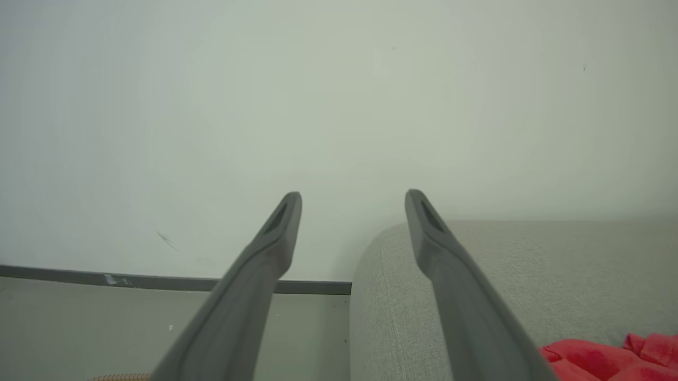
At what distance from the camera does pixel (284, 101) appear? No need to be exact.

Approx. 0.46 m.

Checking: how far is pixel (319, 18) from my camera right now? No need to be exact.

Approx. 0.40 m.

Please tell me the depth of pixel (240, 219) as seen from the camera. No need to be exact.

Approx. 0.58 m.

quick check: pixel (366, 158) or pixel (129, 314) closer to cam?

Pixel (366, 158).

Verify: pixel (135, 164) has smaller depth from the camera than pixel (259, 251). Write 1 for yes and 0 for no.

0

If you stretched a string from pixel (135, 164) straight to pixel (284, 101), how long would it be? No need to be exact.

Approx. 0.35 m.

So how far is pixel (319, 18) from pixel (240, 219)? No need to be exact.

Approx. 0.43 m.

